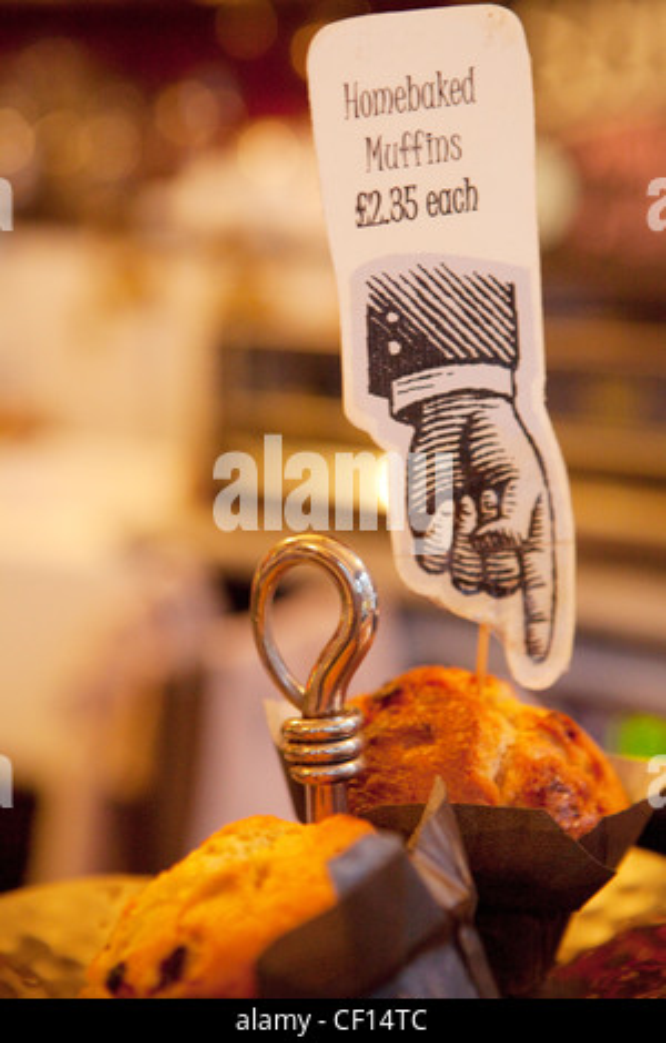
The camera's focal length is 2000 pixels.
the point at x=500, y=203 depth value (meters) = 0.555
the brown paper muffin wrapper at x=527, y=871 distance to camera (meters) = 0.539
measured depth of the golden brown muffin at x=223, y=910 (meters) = 0.485
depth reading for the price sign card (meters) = 0.556
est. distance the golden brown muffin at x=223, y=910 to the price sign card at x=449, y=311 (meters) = 0.178
